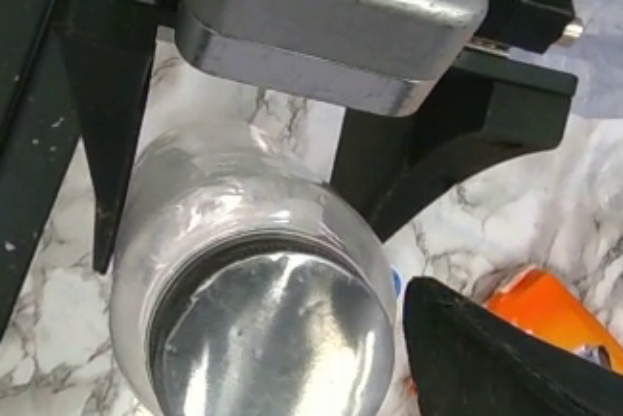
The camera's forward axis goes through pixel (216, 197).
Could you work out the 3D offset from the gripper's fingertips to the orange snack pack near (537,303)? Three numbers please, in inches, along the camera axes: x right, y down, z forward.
(7.1, 1.5, 10.1)
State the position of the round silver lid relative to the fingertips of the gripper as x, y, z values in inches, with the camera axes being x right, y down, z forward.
(0.7, 0.4, 0.3)
